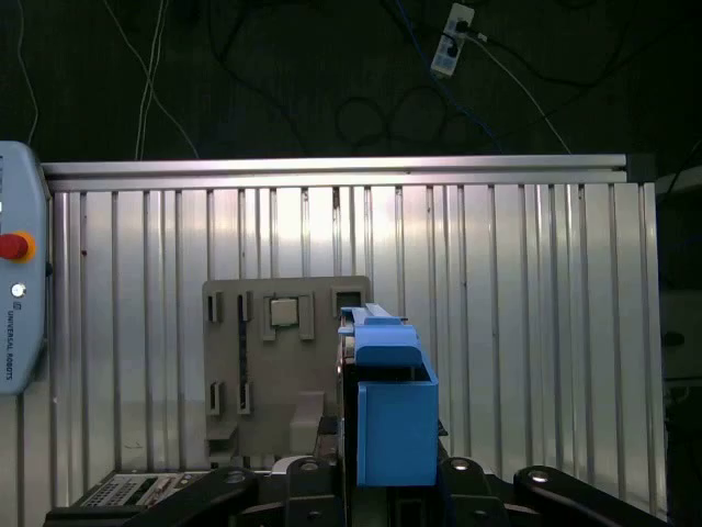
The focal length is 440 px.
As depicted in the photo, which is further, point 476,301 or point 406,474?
point 476,301

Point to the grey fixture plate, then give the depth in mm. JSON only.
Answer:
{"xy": [258, 384], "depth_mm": 538}

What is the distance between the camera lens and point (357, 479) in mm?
109

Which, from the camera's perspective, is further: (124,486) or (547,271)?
(547,271)

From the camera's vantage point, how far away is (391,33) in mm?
1408

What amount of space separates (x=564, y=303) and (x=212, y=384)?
0.45 metres

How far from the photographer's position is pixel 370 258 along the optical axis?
0.56 m

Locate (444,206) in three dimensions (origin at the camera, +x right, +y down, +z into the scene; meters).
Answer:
(0.124, -0.079, 0.561)

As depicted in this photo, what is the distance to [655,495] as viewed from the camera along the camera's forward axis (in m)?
0.56

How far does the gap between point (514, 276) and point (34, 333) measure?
58.7 centimetres

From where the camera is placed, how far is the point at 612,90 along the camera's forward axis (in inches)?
56.46

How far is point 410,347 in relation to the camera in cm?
11.0

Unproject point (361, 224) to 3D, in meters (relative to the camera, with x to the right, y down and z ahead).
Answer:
(0.017, -0.056, 0.556)

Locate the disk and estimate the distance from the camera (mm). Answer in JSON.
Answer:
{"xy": [389, 423], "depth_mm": 106}

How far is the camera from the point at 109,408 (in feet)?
1.77

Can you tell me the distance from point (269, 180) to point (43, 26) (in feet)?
4.58

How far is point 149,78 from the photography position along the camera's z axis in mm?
1393

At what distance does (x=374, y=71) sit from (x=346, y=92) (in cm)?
11.6

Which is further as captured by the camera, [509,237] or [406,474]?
[509,237]
